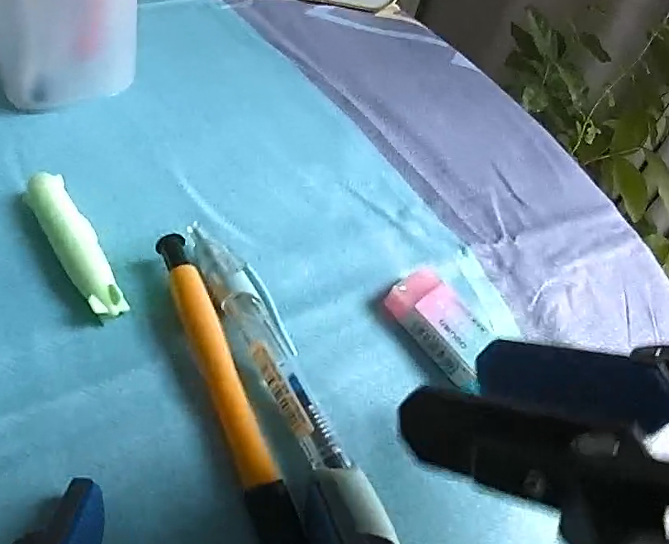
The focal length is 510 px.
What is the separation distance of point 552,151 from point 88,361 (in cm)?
27.8

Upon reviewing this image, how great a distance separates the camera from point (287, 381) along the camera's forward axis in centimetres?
13.4

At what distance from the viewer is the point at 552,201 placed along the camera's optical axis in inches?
9.78

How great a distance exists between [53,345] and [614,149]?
0.628 m

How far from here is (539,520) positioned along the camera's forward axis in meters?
0.136

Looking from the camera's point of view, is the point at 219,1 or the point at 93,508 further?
the point at 219,1

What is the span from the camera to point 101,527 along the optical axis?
0.322 feet

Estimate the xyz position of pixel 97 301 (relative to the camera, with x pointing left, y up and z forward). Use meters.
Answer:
(0.067, -0.007, 0.133)

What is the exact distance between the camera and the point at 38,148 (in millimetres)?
177

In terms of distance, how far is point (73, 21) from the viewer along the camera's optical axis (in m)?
0.170

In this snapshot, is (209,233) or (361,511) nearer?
(361,511)

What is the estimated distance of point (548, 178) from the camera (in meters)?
0.263

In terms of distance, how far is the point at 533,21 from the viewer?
0.464 metres

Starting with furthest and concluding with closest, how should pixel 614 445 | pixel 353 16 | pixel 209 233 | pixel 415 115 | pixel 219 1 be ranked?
pixel 353 16, pixel 219 1, pixel 415 115, pixel 209 233, pixel 614 445

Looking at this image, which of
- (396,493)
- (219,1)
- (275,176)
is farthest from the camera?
(219,1)

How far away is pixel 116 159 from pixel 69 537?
0.148 meters

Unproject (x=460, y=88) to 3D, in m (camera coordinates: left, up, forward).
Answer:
(-0.084, 0.117, 0.303)

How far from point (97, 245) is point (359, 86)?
0.175 meters

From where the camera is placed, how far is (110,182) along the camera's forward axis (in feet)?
0.569

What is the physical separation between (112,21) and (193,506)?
7.54 inches

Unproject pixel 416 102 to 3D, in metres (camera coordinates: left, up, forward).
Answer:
(-0.049, 0.095, 0.271)

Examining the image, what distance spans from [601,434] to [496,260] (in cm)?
12.9

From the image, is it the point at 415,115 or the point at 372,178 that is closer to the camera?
the point at 372,178
